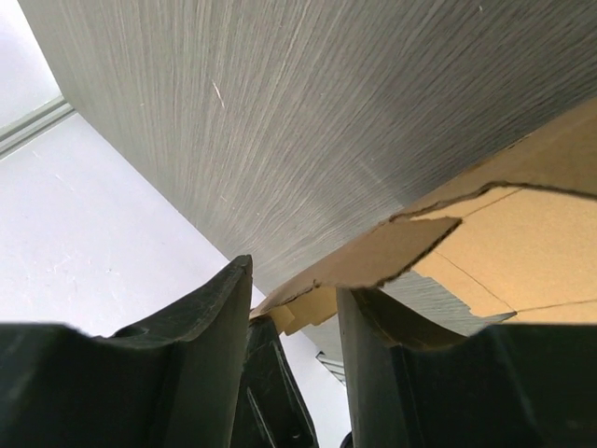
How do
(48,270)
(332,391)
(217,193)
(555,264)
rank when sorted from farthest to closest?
(332,391) → (48,270) → (217,193) → (555,264)

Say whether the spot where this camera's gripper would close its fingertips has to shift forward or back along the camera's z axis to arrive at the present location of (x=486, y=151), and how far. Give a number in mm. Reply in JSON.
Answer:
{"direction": "forward", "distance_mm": 24}

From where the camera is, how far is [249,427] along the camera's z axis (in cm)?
19.0

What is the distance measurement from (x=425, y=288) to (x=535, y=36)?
0.206m

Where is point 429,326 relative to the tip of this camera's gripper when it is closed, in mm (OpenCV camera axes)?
(32, 5, -68)

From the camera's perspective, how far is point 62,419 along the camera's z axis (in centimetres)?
3.5

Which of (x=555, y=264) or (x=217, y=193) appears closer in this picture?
(x=555, y=264)

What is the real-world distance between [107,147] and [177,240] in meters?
0.231

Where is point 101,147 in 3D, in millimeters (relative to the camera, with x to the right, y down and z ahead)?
(-394, -150, 718)

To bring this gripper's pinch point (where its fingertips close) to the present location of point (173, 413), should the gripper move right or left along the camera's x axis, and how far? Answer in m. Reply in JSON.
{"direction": "left", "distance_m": 0.019}

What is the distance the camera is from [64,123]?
2.319 feet

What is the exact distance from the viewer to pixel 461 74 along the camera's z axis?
0.155 meters

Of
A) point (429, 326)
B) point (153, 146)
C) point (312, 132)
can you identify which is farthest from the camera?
point (153, 146)

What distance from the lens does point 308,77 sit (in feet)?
0.714

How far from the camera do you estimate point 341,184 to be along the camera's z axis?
10.69 inches

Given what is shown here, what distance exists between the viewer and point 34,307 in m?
0.622

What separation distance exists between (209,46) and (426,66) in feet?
0.544

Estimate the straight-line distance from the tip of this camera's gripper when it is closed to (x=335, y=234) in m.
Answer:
0.188

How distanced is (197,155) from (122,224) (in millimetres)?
363

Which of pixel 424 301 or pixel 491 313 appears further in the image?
pixel 424 301

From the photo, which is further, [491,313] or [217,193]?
[217,193]

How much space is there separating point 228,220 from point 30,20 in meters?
0.370

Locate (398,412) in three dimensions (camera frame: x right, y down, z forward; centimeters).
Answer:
(1.7, 3.2, 6.1)

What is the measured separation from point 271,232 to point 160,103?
7.37 inches

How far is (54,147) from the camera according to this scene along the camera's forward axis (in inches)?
27.21

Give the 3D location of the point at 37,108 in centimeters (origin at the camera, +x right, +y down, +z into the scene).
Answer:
(-48.5, -21.2, 66.8)

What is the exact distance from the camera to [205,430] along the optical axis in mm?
79
